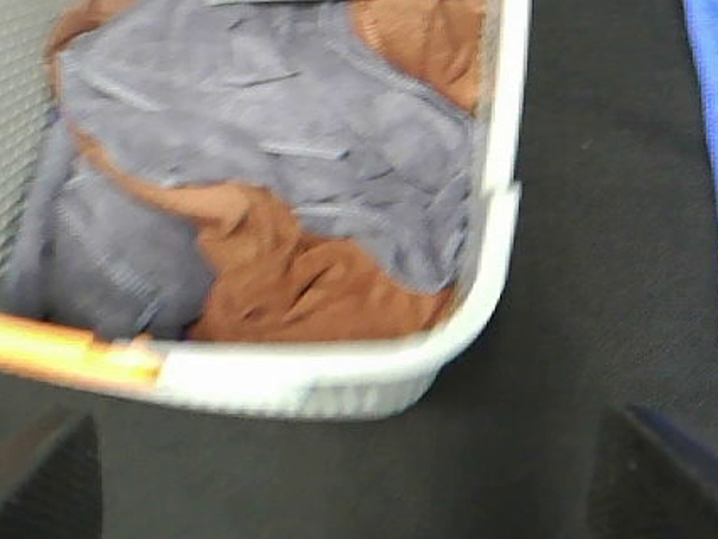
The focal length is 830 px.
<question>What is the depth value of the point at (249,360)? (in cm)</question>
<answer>29.2 centimeters</answer>
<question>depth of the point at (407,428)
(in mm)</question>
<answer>471 millimeters</answer>
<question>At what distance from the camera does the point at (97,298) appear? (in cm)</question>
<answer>43.1 centimeters</answer>
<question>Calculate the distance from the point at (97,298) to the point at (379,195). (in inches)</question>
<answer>6.6 inches</answer>
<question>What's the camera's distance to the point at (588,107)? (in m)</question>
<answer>0.532 meters</answer>
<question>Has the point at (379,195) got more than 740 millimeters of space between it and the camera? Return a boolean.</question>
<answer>False</answer>
